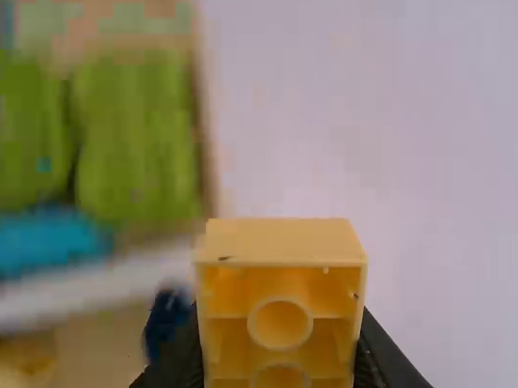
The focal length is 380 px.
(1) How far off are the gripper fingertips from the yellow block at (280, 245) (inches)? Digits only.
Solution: 1.2
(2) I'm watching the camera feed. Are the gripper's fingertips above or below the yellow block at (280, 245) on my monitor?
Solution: below
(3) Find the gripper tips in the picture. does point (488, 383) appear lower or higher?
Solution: lower
